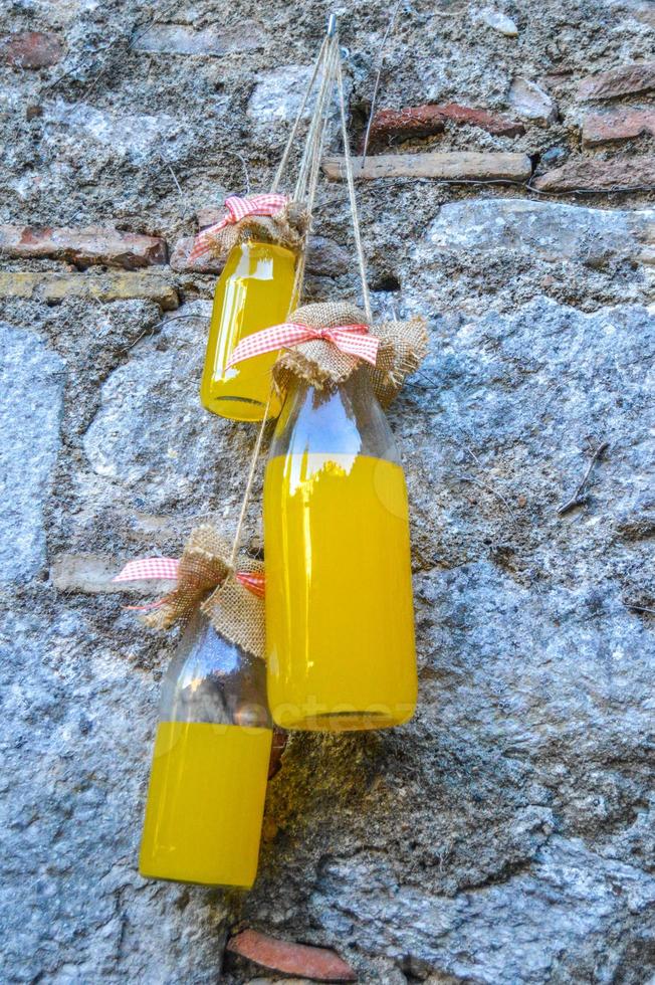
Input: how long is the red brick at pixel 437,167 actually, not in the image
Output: 13.5 centimeters.
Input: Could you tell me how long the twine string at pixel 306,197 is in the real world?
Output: 35.4 centimeters.
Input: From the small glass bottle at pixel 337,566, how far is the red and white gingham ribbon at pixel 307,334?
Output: 13.7 centimeters.
